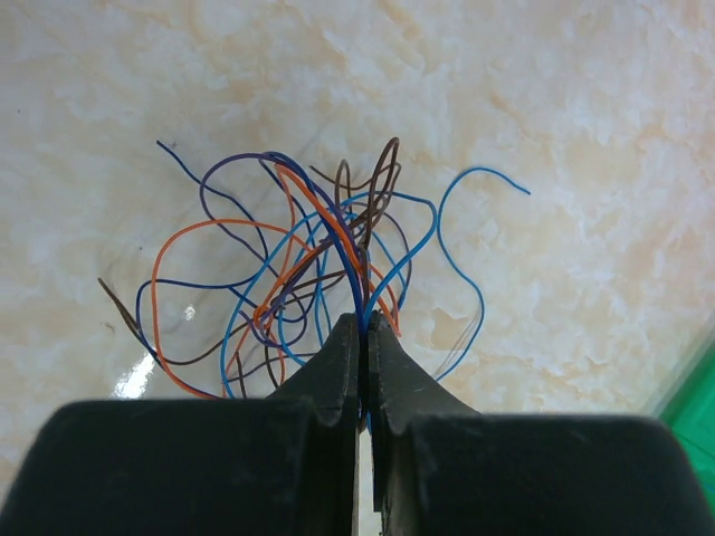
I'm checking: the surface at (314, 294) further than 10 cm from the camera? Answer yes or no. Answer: Yes
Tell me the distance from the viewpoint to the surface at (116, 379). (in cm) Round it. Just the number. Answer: 25
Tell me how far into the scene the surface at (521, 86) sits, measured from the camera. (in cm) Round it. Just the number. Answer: 32
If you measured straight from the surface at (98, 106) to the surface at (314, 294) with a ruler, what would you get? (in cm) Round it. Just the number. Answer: 16
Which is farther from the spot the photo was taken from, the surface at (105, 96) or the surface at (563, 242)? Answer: surface at (563, 242)
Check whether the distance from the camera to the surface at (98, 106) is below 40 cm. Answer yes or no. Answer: Yes
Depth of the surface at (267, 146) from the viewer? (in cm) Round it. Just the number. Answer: 26
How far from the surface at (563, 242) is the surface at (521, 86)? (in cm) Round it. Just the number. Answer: 12
